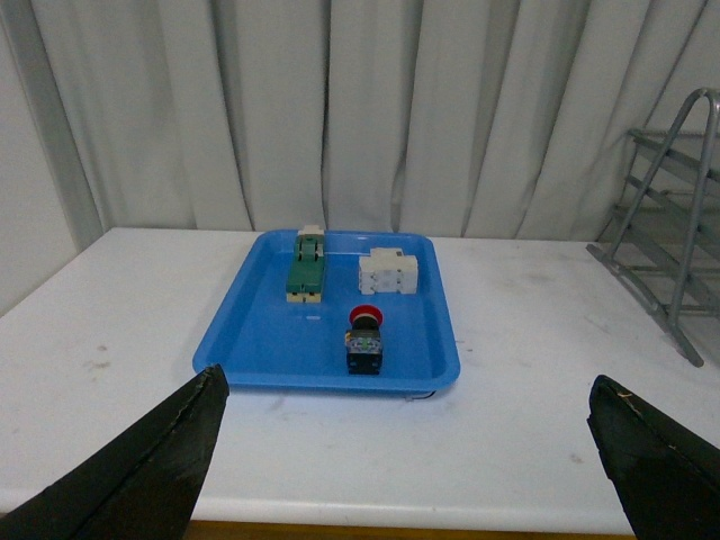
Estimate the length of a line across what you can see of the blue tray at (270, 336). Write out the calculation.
Physical size ≈ 26.2 cm
Opposite edges: (220, 304), (448, 318)
Apparent size = √((448 - 220)² + (318 - 304)²) = 228 px
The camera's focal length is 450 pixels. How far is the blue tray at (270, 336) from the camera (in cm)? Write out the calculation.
Distance from the camera = focal length × physical size / apparent size = 450 × 26.2 / 228 = 51.7 cm
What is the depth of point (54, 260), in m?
0.641
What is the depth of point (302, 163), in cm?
67.7
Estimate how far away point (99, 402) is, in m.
0.436
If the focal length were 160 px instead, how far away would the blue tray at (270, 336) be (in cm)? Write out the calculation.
Distance from the camera = focal length × physical size / apparent size = 160 × 26.2 / 228 = 18.4 cm
